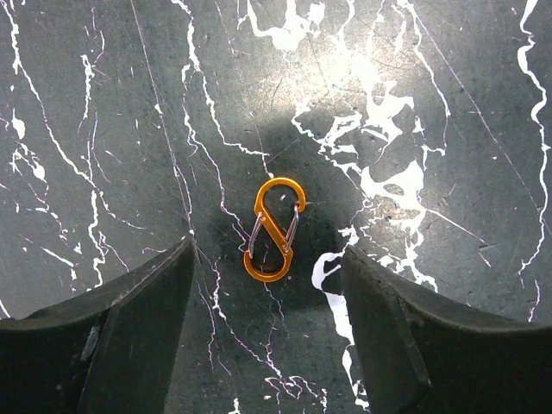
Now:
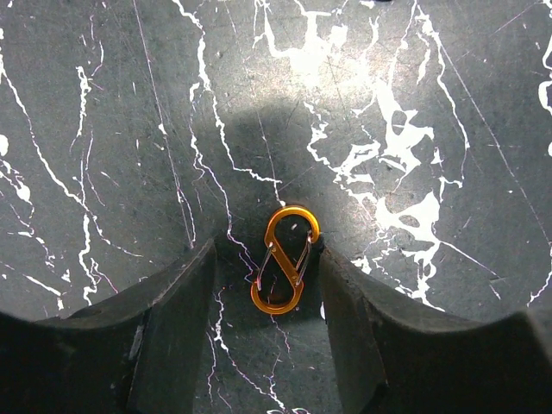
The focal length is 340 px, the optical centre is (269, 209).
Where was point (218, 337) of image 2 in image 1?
[216, 306]
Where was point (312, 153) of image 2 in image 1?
[297, 126]
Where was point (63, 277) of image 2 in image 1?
[75, 249]
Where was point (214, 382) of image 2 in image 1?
[214, 349]
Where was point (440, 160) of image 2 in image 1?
[421, 129]
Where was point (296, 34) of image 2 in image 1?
[276, 13]
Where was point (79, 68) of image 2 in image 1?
[84, 56]
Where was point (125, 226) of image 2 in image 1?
[128, 200]
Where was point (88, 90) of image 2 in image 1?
[92, 76]
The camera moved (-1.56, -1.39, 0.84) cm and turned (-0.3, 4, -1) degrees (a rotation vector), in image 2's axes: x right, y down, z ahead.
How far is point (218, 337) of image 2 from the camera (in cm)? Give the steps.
Match in image 1: (216, 306)
Lens distortion: small
Without the rotation = (216, 306) rotated by (0.3, -4, 1) degrees = (190, 304)
Parallax in y = 304 - 337 = -33 px
Pixels from centre = 304 - 209 = 95 px
Depth = (focal length * move down - pixels from centre * move ahead) / parallax = (340 * (-1.39) - 95 * 0.84) / (-33) = (-472.6 - 79.8) / (-33) = -552.4 / (-33) = 16.7 cm
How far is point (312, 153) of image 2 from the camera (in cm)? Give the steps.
Match in image 1: (297, 126)
Lens distortion: small
Without the rotation = (297, 126) rotated by (0.3, -4, 1) degrees = (275, 125)
Parallax in x = 275 - 312 = -37 px
Pixels from centre = 275 - 269 = 6 px
Depth = (focal length * move right - pixels from centre * move ahead) / parallax = (340 * (-1.56) - 6 * 0.84) / (-37) = (-530.4 - 5.04) / (-37) = -535.44 / (-37) = 14.5 cm
